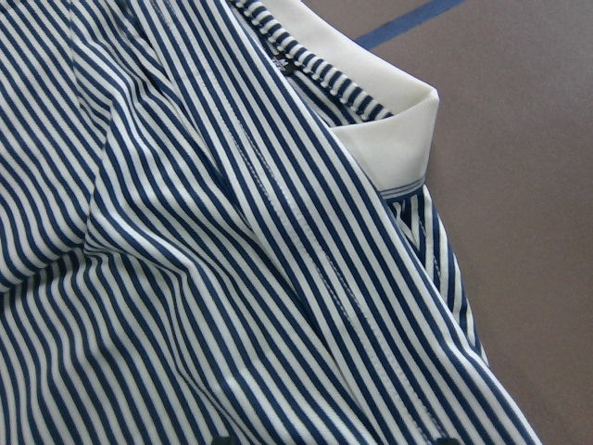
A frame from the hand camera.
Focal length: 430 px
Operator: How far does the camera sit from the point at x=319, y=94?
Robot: 213mm from the camera.
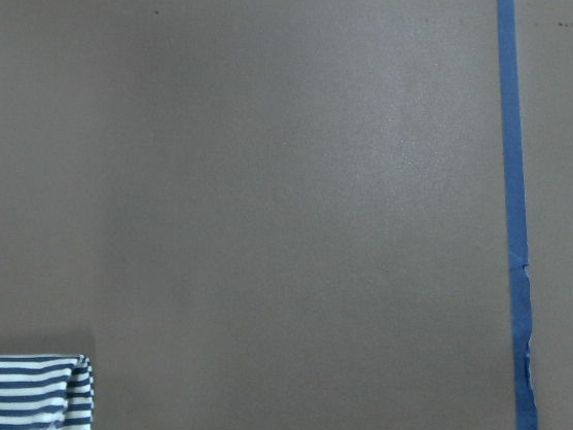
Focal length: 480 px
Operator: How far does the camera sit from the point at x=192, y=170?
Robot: 270mm from the camera.
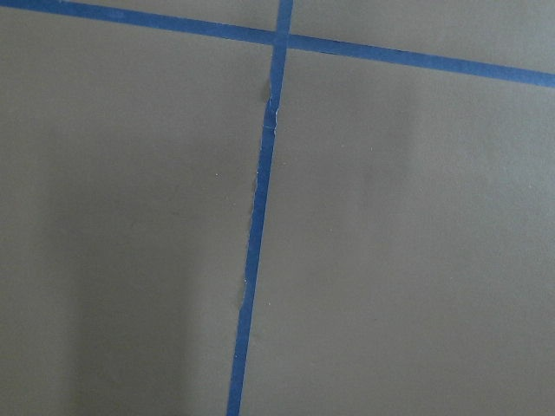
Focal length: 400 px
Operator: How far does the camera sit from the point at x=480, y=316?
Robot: 322mm from the camera.
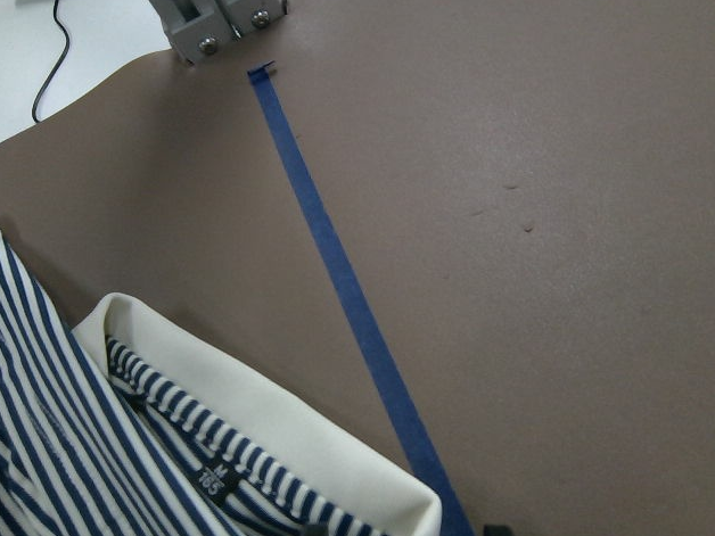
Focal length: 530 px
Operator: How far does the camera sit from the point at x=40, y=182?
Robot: 301mm from the camera.
